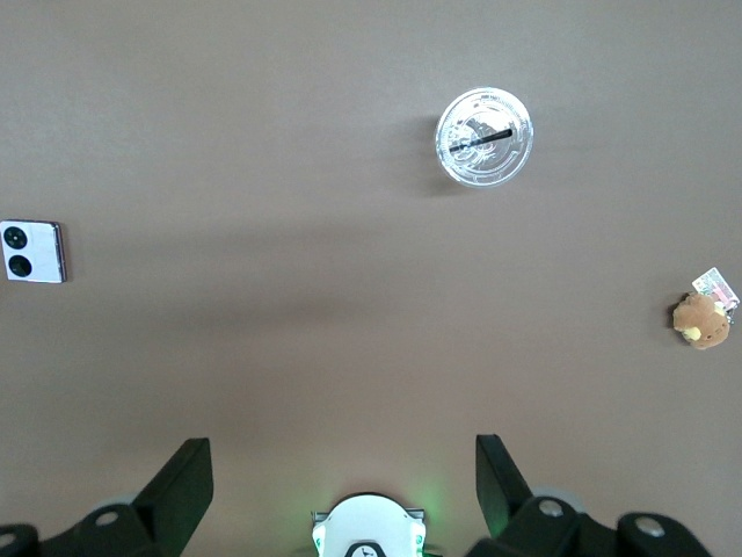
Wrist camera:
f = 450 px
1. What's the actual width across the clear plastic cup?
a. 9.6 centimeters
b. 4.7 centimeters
a. 9.6 centimeters
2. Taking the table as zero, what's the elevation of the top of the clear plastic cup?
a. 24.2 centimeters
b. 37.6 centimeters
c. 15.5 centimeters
c. 15.5 centimeters
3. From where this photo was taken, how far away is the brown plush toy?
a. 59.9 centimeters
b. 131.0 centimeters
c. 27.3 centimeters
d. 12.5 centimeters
a. 59.9 centimeters
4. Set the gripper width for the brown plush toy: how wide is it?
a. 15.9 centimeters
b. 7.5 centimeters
b. 7.5 centimeters
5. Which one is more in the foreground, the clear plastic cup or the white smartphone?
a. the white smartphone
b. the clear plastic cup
b. the clear plastic cup
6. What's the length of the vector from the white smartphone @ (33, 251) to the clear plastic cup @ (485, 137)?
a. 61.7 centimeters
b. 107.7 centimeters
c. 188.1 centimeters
a. 61.7 centimeters
